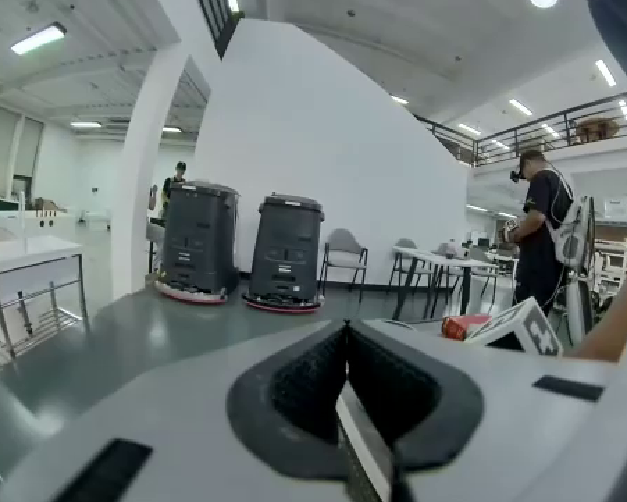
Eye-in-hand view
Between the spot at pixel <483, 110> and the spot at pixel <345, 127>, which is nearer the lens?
the spot at pixel <345, 127>

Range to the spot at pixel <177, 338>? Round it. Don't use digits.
one hundred twenty-two centimetres

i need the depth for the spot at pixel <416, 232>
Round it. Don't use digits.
two hundred seventy-four centimetres

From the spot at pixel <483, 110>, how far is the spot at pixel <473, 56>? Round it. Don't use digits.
two hundred thirty-five centimetres

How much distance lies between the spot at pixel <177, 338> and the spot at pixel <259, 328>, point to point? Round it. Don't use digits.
fifty-seven centimetres

